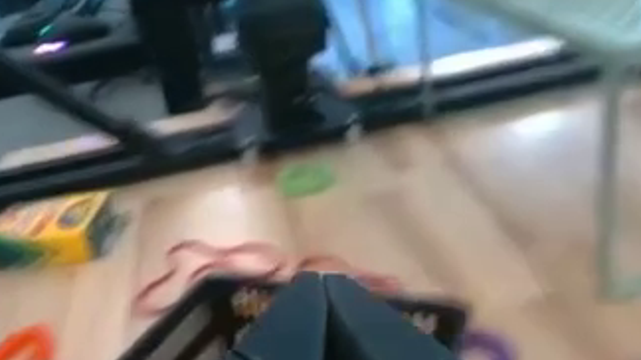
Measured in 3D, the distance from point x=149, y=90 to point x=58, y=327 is 697mm.
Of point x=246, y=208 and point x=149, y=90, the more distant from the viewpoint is point x=149, y=90.
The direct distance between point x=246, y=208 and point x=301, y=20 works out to 184mm.
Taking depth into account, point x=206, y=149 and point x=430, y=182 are 233mm apart.
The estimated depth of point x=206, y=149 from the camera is 651mm.
